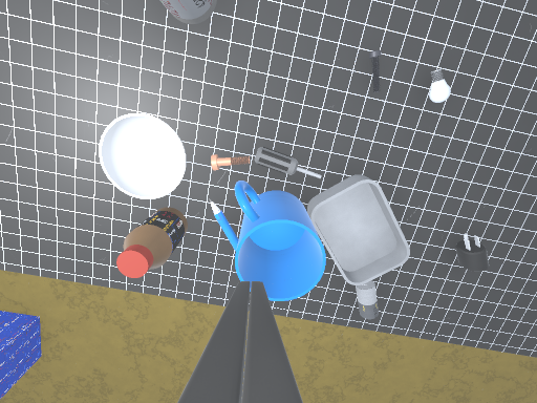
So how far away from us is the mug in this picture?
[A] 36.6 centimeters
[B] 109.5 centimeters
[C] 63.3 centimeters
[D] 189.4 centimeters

A

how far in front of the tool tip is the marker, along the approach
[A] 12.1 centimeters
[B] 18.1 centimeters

B

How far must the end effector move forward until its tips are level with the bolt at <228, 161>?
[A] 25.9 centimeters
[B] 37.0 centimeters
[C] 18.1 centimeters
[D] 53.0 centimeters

C

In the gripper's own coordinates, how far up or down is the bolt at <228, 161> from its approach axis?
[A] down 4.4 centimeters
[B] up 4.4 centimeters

B

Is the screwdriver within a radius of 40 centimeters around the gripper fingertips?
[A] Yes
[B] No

A

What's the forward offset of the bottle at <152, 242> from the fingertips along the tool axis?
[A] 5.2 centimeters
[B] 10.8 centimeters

B

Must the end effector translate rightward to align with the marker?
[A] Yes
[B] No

B

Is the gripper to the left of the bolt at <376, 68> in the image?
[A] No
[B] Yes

B

